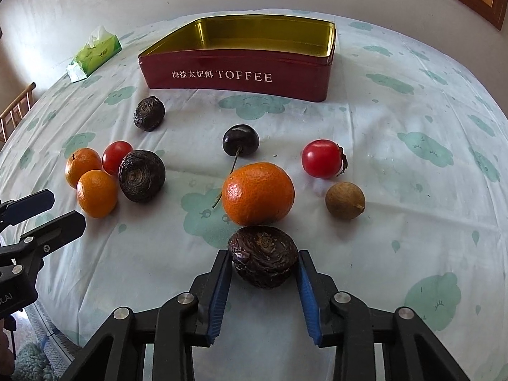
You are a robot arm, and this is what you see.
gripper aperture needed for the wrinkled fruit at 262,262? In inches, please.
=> 1.5
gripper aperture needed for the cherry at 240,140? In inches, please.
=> 1.1
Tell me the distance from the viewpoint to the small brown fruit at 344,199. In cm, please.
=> 12.7
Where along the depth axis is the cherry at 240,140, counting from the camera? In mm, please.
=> 156
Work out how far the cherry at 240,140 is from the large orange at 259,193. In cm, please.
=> 6.2
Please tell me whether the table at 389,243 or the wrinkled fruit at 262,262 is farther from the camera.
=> table
